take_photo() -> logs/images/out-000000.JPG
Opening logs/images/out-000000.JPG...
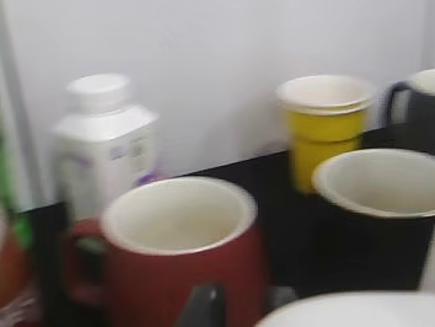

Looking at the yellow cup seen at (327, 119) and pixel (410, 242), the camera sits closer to pixel (410, 242).
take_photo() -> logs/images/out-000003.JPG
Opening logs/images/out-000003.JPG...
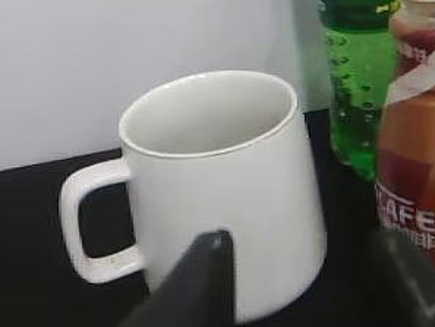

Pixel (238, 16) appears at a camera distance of 44 centimeters.
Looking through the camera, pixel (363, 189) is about 38 centimeters away.
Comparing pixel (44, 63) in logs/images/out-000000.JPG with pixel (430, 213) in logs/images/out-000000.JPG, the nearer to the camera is pixel (430, 213) in logs/images/out-000000.JPG.
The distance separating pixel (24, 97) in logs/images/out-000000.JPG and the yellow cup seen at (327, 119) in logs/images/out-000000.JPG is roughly 23 centimeters.
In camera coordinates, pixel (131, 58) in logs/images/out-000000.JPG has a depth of 48 centimeters.
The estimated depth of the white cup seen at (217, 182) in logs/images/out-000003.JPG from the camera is 27 centimeters.
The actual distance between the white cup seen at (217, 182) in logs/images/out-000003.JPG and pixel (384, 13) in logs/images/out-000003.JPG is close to 14 centimeters.
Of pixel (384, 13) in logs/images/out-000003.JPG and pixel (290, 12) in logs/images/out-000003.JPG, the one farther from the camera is pixel (290, 12) in logs/images/out-000003.JPG.
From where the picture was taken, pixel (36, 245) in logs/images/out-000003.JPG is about 39 centimeters away.
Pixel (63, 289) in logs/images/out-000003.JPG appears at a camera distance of 36 centimeters.
